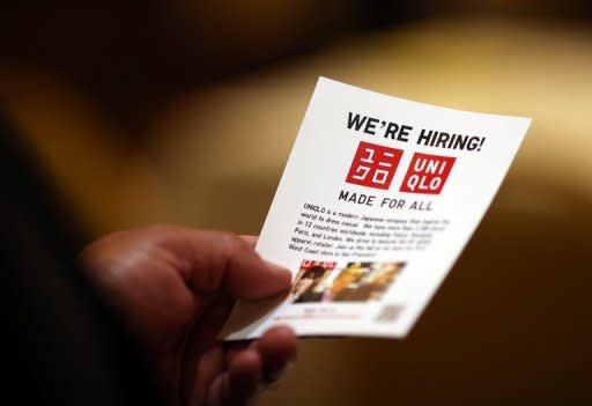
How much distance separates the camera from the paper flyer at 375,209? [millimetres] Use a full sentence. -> In camera coordinates, the paper flyer at 375,209 has a depth of 467 millimetres.
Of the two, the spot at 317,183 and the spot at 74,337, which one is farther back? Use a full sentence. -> Of the spot at 317,183 and the spot at 74,337, the one sitting further away is the spot at 317,183.
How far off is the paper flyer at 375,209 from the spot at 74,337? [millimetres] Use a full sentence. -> The straight-line distance between the spot at 74,337 and the paper flyer at 375,209 is 170 millimetres.
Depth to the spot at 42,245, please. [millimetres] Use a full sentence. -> Measured from the camera, the spot at 42,245 is 338 millimetres away.
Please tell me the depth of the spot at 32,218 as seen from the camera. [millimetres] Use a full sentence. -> The spot at 32,218 has a depth from the camera of 337 millimetres.
